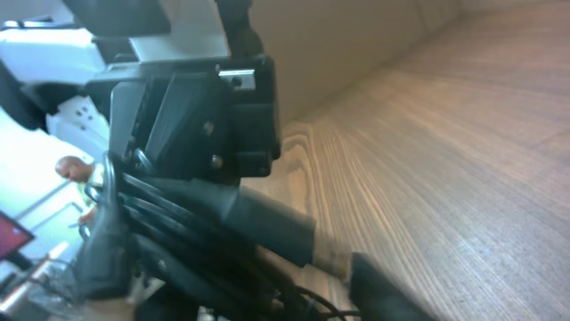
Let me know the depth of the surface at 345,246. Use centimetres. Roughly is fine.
Roughly 39 centimetres from the viewpoint.
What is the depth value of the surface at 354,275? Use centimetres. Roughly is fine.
It's 9 centimetres away.
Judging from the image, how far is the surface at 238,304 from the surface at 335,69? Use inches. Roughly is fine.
It comes to 35 inches.
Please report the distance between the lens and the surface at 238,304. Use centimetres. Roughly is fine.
I'd estimate 8 centimetres.
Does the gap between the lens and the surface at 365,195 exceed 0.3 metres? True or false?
true
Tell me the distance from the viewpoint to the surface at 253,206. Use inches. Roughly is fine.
About 3 inches from the camera.
